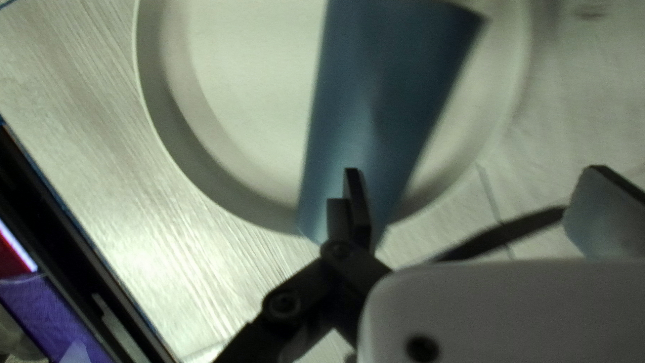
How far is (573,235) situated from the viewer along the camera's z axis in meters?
0.148

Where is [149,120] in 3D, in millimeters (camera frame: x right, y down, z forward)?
(-111, -39, 236)

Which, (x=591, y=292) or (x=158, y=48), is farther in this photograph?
(x=158, y=48)

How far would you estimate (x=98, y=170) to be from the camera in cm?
26.7

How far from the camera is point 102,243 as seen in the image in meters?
0.284

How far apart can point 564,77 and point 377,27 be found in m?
0.181

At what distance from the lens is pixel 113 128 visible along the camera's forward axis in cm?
25.8

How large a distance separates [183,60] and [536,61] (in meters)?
0.243

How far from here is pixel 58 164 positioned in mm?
264

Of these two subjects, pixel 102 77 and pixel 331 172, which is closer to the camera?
pixel 331 172

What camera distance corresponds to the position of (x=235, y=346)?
0.299 ft

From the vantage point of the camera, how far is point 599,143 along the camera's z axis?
272 millimetres

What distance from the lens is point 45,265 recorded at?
0.271m

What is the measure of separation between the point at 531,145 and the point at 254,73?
210mm

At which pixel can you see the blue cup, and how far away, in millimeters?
[376, 114], 171 millimeters

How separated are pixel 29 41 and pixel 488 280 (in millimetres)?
301

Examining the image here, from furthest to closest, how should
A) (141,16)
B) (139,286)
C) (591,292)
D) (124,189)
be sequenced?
1. (139,286)
2. (124,189)
3. (141,16)
4. (591,292)

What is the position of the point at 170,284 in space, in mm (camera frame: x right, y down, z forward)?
(-121, 86, 296)
